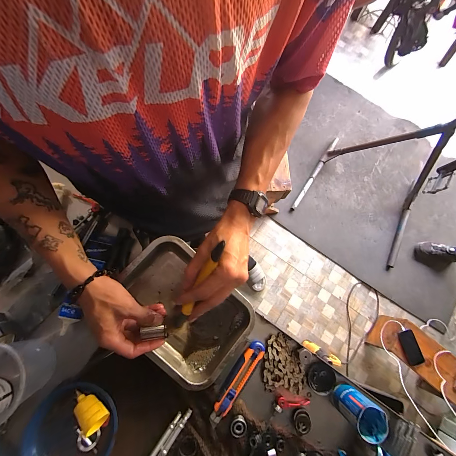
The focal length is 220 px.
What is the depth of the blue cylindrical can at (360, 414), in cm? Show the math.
Opposite edges: (339, 383), (385, 441)
Real span parallel to the image plane ≈ 13.3 cm
Span in pixels = √((385 - 339)² + (441 - 383)²) = 74 px
Distance from the camera = focal length · real span / span in pixels = 220 · 13.3 / 74 = 39.5 cm
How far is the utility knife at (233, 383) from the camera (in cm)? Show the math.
Opposite edges: (260, 341), (210, 422)
Real span parallel to the image plane ≈ 18.0 cm
Span in pixels = √((260 - 210)² + (422 - 341)²) = 95 px
Distance from the camera = focal length · real span / span in pixels = 220 · 18.0 / 95 = 41.7 cm
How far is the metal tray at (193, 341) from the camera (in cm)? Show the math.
Opposite edges: (124, 269), (227, 361)
Real span parallel to the image plane ≈ 26.0 cm
Span in pixels = √((227 - 124)² + (361 - 269)²) = 138 px
Distance from the camera = focal length · real span / span in pixels = 220 · 26.0 / 138 = 41.4 cm
